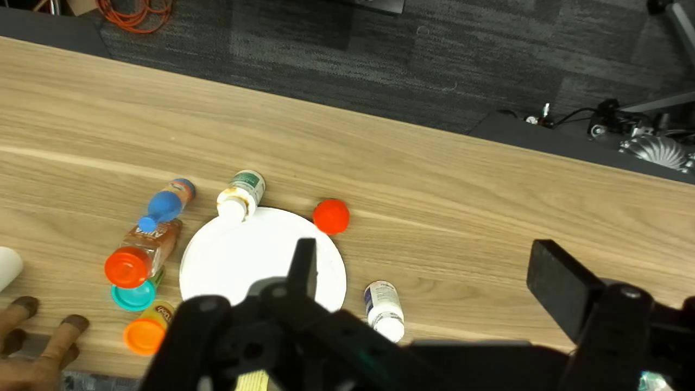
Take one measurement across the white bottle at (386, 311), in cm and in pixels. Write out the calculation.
Actual size ~ 4.6 cm
Endpoints: (367, 314), (401, 309)
Apparent size = sqrt((401 - 367)**2 + (314 - 309)**2) = 34 px
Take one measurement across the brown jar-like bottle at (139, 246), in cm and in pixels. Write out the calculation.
Actual size ~ 5.0 cm
Endpoints: (125, 235), (161, 264)
Apparent size = sqrt((161 - 125)**2 + (264 - 235)**2) = 46 px
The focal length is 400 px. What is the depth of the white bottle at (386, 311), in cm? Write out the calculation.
Distance = focal length * actual size / apparent size = 400 * 4.6 / 34 = 54.1 cm
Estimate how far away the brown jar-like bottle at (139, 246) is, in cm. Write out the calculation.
Distance = focal length * actual size / apparent size = 400 * 5.0 / 46 = 43.5 cm
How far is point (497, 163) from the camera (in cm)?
51.3
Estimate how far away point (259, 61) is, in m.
1.33
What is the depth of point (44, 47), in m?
0.45
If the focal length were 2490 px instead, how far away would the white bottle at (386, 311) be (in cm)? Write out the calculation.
Distance = focal length * actual size / apparent size = 2490 * 4.6 / 34 = 336.9 cm
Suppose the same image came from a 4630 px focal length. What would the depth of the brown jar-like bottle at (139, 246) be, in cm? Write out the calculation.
Distance = focal length * actual size / apparent size = 4630 * 5.0 / 46 = 503.3 cm
